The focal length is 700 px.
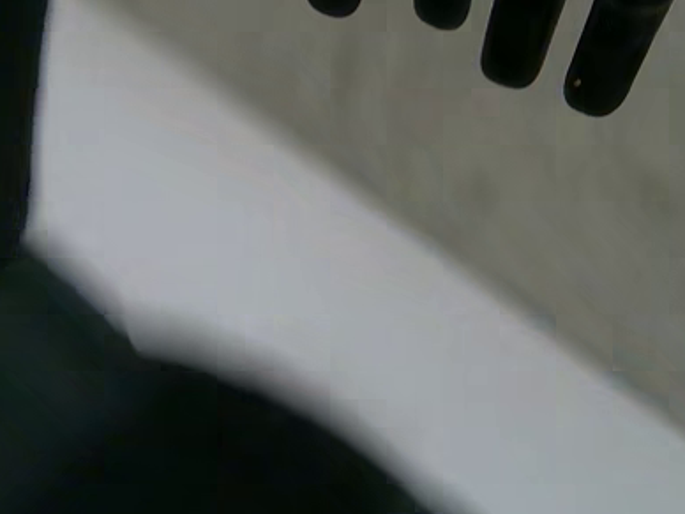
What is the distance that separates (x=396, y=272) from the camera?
0.61 meters

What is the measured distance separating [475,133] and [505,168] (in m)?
0.04

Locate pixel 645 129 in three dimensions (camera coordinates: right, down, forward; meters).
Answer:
(0.255, -0.108, 0.587)

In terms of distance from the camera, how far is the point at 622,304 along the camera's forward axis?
627 mm

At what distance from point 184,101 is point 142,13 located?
6.29 inches

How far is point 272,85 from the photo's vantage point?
71.0 centimetres

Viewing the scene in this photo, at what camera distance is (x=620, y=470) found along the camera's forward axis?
0.55 metres

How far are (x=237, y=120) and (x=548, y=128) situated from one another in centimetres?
30.0

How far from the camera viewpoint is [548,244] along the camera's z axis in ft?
2.10

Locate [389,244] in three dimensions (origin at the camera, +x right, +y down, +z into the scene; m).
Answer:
(0.043, -0.012, 0.643)

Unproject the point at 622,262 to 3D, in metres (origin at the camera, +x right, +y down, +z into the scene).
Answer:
(0.246, 0.004, 0.618)

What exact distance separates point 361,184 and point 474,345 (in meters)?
0.20

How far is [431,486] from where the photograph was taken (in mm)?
453

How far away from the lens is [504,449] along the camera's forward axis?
504 mm

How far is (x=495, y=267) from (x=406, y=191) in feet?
0.36

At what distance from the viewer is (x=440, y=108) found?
0.65 meters

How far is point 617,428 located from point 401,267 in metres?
0.22

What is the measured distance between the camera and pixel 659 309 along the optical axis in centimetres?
61.6
